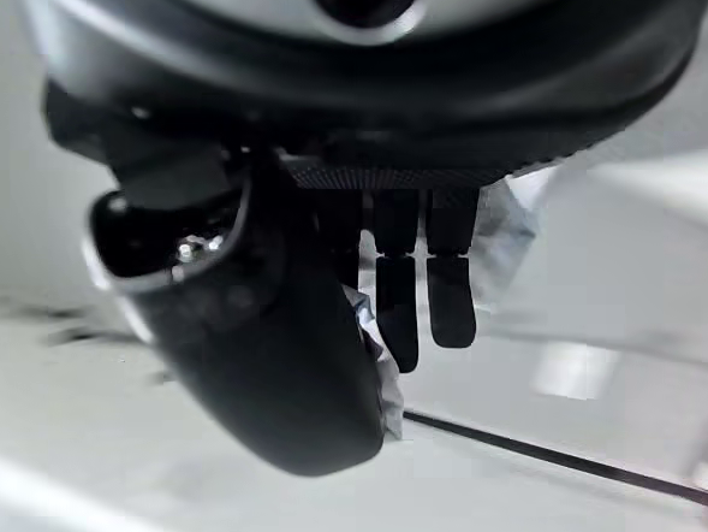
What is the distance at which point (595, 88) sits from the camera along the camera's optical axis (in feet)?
0.192

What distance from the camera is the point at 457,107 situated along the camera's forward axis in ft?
0.187

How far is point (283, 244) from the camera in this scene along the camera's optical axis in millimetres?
70

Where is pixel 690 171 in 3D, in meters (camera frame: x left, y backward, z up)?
(-0.298, -0.322, 0.084)

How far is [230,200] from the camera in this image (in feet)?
0.214

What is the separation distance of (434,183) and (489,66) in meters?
0.026

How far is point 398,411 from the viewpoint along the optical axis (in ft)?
0.332

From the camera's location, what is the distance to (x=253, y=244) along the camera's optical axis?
6.6cm

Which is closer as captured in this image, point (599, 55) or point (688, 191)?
point (599, 55)

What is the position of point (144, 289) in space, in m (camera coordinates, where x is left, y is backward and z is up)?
(0.037, -0.065, -0.004)

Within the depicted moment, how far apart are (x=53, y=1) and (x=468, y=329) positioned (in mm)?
134

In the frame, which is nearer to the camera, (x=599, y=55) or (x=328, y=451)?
(x=599, y=55)

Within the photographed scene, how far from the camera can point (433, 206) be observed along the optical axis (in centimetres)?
11.4

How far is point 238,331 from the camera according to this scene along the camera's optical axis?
0.073 metres

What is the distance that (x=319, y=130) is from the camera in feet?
0.195

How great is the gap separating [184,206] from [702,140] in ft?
1.352

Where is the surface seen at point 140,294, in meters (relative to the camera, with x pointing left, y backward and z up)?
(0.039, -0.065, -0.005)

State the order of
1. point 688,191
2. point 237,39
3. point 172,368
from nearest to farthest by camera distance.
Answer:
point 237,39 → point 172,368 → point 688,191

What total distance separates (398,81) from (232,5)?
2.4 centimetres

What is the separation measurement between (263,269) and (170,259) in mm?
17

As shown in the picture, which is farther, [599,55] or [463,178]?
[463,178]

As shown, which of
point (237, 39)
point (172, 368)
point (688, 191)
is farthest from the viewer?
point (688, 191)

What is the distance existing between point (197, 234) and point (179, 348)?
0.024 metres
